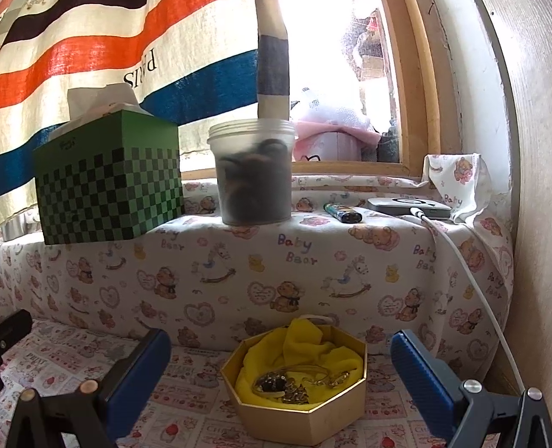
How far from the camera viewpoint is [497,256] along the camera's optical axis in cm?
18.7

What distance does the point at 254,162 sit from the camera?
0.808ft

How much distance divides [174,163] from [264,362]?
267 millimetres

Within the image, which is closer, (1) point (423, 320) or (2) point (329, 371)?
(2) point (329, 371)

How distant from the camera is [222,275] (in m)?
0.254

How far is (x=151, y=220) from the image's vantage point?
268 mm

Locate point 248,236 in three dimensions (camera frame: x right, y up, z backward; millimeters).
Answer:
(-25, -12, -239)

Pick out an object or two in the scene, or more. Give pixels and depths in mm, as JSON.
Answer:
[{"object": "green checkered tissue box", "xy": [108, 180], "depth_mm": 220}, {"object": "plastic jar", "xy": [253, 172], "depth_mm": 249}, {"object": "lighter", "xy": [343, 212], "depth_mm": 253}, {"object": "gold octagonal box", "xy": [304, 418], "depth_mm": 130}]

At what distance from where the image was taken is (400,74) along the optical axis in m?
0.342

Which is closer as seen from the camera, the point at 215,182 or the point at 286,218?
the point at 286,218

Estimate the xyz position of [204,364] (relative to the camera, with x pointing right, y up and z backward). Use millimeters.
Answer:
(-78, -149, -241)

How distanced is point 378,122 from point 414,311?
0.335 meters

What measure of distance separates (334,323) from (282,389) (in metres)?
0.094

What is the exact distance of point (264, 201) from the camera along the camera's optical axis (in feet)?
0.842

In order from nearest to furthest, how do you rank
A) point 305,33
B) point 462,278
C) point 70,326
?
point 462,278
point 70,326
point 305,33

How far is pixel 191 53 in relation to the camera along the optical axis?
250 mm

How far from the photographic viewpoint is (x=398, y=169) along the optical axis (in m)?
0.367

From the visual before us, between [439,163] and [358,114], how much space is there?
172mm
